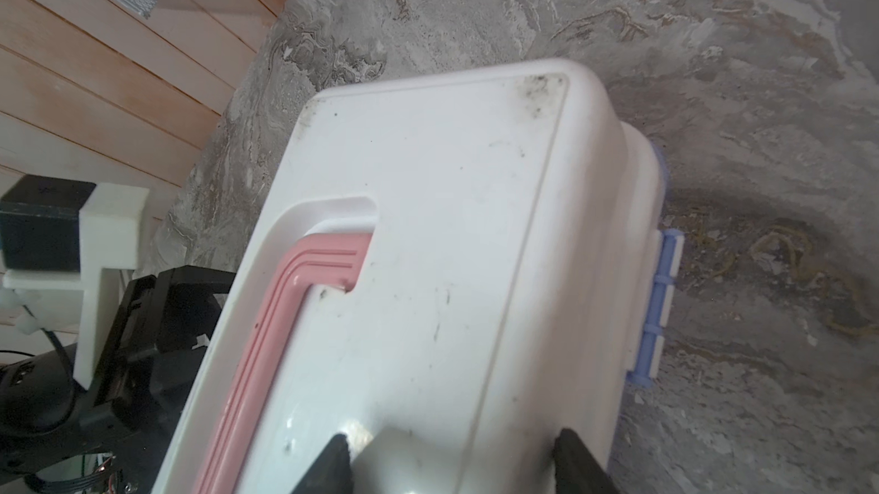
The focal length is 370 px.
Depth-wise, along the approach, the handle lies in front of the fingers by 2.3 inches.
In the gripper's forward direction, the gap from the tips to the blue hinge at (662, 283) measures 1.7 inches.
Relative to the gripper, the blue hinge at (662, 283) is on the right.
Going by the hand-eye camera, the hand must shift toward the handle up.
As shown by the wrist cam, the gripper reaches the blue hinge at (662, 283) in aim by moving up.
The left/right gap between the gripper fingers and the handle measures 1.7 inches left.
